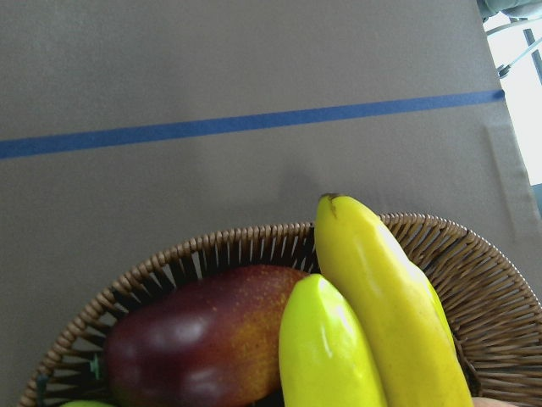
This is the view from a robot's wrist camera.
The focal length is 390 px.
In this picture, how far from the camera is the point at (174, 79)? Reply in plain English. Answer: Close to 0.244 m.
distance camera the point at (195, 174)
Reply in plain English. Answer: 0.238 m.
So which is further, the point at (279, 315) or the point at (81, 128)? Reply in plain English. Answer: The point at (81, 128) sits farther back.
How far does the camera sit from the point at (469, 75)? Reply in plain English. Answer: Maybe 0.325 m.
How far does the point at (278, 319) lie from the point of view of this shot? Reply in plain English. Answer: Maybe 0.172 m.
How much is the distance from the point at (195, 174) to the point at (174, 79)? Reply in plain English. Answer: ~0.062 m
